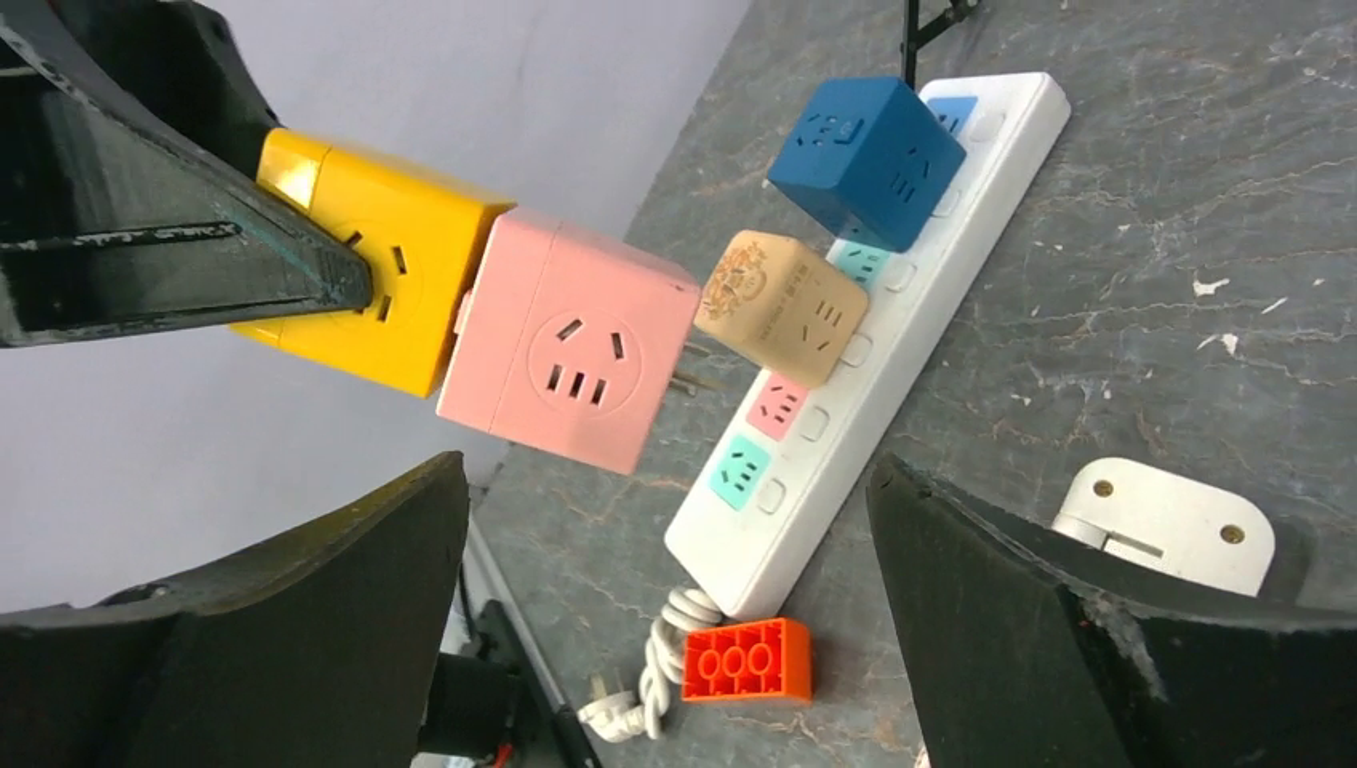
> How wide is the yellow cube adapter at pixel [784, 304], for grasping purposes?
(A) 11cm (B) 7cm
(B) 7cm
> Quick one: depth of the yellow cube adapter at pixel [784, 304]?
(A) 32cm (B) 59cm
(A) 32cm
